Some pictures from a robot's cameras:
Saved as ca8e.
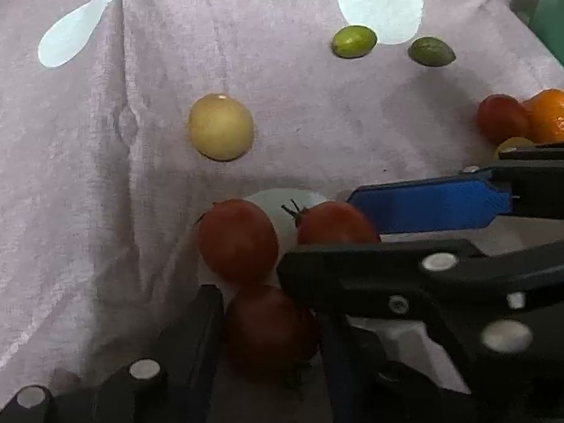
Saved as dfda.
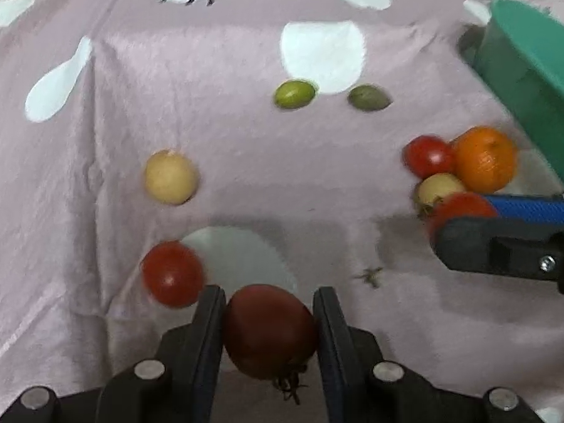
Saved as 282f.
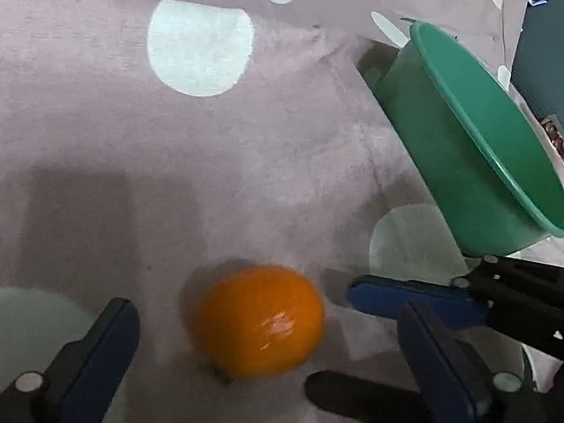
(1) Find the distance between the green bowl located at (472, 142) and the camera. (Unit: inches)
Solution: 7.7 in.
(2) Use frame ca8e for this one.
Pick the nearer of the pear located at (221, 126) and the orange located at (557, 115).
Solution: The pear.
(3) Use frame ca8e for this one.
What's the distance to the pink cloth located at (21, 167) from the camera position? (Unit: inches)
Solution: 5.6 in.
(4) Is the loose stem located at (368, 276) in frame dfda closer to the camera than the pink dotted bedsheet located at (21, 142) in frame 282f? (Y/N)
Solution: N.
